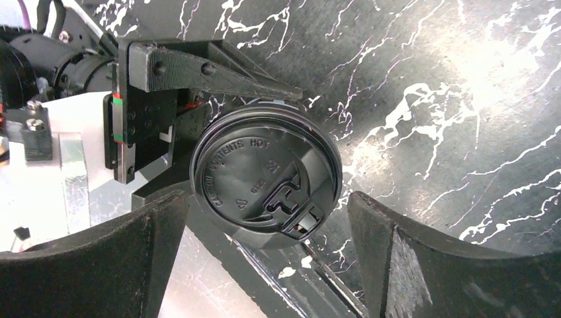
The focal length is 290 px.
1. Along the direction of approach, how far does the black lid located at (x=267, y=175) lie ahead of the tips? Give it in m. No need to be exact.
0.01 m
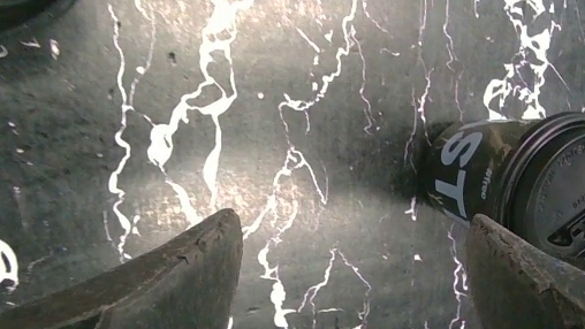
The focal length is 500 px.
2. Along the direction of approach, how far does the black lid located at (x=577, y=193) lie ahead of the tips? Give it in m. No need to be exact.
0.06 m
